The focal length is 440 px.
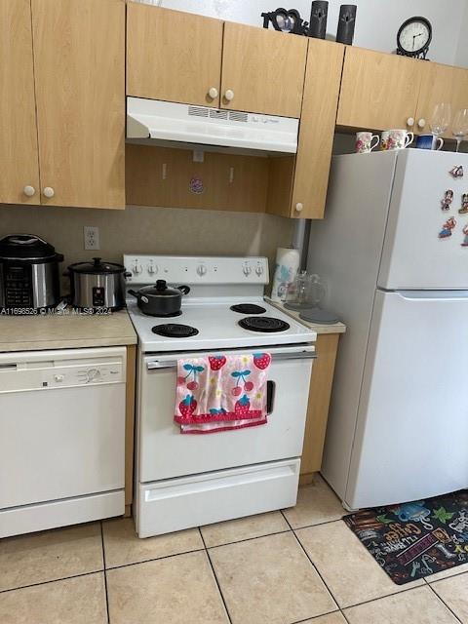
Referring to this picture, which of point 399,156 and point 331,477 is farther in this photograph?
point 331,477

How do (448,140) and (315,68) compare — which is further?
(448,140)

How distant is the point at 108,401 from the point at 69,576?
68cm

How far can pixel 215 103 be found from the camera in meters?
1.89

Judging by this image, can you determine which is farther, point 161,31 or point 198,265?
point 198,265

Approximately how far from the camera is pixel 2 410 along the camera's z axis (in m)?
1.63

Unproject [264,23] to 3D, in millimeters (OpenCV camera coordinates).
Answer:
(142, -1331, 2043)

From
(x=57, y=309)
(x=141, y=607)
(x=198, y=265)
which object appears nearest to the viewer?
(x=141, y=607)

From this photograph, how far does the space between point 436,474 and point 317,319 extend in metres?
1.01

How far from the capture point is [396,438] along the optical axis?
81.2 inches

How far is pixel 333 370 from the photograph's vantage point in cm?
218

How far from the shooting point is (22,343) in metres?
1.60

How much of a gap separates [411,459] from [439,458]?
168 millimetres

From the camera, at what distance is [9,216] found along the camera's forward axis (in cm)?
207

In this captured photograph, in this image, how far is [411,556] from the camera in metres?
1.92

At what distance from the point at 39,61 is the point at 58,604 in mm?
1989

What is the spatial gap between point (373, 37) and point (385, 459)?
223 centimetres

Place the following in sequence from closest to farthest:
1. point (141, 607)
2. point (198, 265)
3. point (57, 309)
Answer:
point (141, 607)
point (57, 309)
point (198, 265)

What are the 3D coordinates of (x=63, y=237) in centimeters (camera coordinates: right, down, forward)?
(-84, -37, 218)

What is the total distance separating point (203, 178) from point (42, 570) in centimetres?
191

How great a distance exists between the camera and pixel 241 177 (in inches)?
94.0

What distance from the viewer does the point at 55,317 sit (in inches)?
74.2

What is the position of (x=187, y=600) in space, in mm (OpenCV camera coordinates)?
(-173, 1076, 1650)
